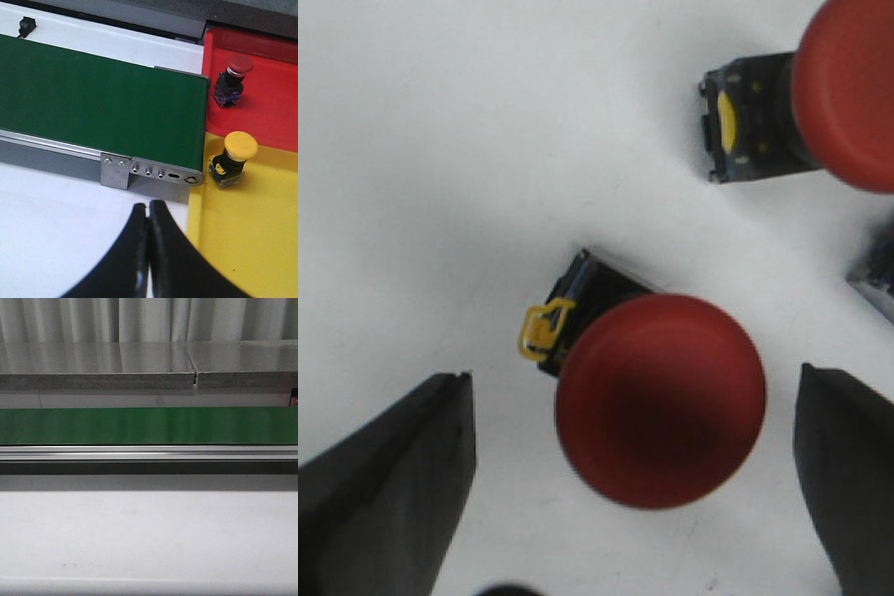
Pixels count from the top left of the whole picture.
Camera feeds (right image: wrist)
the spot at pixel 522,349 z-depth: 0.14 m
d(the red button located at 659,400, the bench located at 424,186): 0.10 m
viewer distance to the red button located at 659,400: 0.11 m
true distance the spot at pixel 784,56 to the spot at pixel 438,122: 0.09 m
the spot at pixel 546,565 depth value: 0.19 m
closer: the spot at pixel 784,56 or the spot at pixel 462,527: the spot at pixel 784,56
